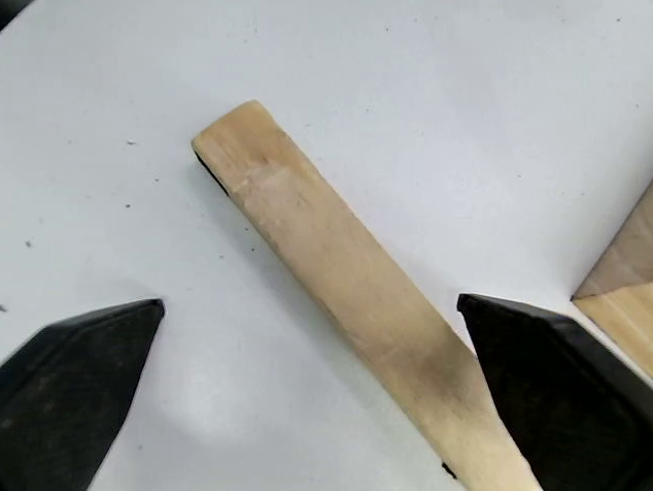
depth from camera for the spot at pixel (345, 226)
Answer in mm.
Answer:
~98mm
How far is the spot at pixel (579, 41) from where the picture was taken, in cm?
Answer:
~15.3cm
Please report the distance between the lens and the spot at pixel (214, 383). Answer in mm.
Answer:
~97mm
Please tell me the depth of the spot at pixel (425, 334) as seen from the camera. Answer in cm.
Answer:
~9.0cm
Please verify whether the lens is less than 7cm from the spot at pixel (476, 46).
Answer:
nope
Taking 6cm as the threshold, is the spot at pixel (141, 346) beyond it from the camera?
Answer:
yep
